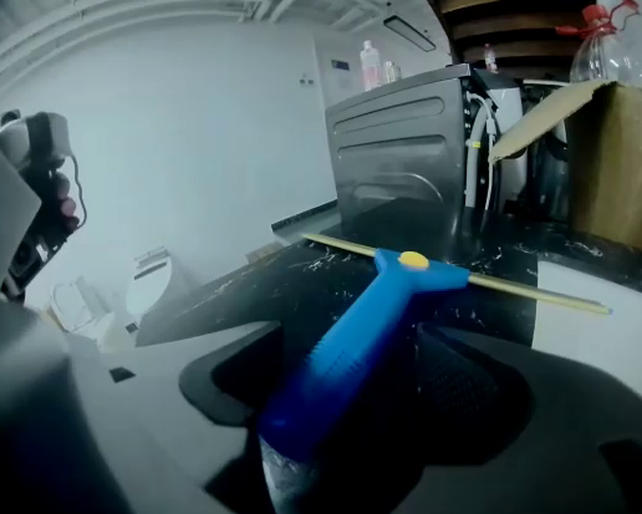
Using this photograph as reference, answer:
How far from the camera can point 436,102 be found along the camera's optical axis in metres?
0.299

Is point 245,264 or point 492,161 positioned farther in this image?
point 245,264

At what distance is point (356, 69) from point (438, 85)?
2.574 meters

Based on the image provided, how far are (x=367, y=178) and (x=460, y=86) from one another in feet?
1.285

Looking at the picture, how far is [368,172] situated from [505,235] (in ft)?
1.686

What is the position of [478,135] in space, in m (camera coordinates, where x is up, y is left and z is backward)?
(0.271, -0.352, -0.280)

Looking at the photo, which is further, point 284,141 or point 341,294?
point 284,141

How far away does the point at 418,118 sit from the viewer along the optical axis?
0.355m

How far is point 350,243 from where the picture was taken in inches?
6.88

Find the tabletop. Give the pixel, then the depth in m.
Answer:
(265, 289), 0.161 m

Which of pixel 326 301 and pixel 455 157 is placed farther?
pixel 455 157

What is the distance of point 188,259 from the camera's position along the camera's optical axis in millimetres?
1596

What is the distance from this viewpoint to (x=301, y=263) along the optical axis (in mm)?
214

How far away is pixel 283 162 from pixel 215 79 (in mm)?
1032

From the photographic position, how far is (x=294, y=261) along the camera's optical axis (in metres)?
0.221

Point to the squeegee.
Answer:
[412, 274]

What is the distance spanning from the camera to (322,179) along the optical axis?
215.2 centimetres

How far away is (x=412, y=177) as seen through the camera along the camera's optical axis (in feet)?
1.487

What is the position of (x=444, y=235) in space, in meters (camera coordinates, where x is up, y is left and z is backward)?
(0.018, -0.121, -0.159)
